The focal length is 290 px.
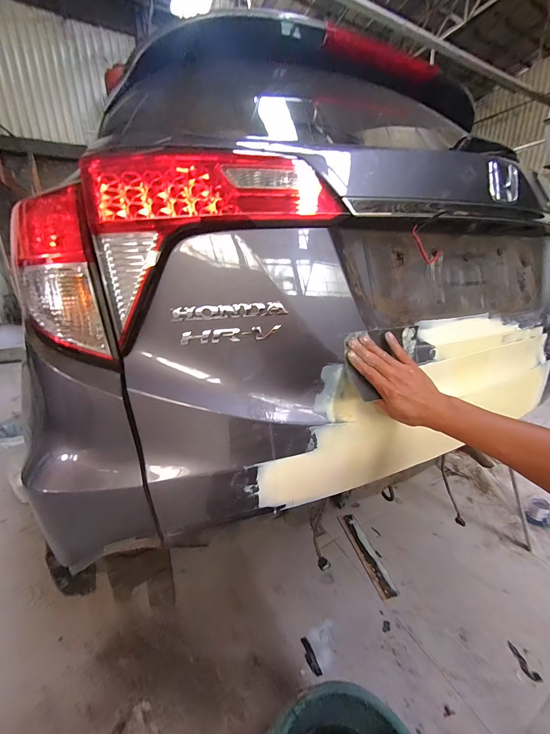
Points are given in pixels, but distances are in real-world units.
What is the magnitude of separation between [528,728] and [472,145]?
48.49 inches

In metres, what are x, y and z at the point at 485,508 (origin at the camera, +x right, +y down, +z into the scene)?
(0.893, 0.598, 1.221)

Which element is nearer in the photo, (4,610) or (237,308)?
(237,308)

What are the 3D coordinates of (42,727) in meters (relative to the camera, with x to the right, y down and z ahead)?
(-0.531, 0.824, 0.658)

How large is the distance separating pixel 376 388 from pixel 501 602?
3.168 feet

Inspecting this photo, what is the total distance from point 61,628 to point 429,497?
1380 mm

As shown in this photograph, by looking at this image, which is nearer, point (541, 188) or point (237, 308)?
point (237, 308)

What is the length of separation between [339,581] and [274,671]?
0.308 meters

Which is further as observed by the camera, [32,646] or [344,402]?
[32,646]

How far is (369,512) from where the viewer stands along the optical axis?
1.214 meters

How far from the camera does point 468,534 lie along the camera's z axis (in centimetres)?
107.9

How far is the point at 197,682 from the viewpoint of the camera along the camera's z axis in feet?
2.370

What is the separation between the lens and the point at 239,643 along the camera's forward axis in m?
0.795

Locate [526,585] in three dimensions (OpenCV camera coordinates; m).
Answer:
(0.797, 0.694, 0.913)

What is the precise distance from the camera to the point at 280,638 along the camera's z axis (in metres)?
0.810

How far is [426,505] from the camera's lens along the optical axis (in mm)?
1228

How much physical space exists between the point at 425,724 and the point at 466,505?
0.775m

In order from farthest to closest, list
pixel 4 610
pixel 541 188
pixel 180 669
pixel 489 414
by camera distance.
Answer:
pixel 4 610
pixel 180 669
pixel 541 188
pixel 489 414

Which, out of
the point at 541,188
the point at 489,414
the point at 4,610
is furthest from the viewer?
the point at 4,610

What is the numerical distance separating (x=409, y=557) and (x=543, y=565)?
0.436 meters

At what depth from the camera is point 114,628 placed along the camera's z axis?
2.659 feet

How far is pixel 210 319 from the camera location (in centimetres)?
40.1

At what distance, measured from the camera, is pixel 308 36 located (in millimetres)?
718
